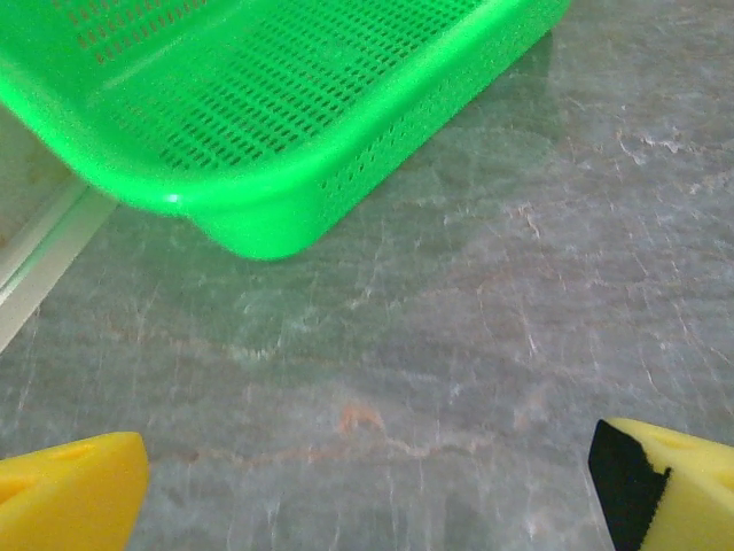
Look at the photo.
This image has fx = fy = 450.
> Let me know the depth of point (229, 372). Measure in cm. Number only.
20.7
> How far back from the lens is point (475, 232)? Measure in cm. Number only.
24.2
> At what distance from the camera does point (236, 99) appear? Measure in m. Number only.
0.290
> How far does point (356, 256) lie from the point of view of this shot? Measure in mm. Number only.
237
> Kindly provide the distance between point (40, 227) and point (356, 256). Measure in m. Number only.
0.183
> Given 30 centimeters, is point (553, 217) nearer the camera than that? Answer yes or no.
Yes
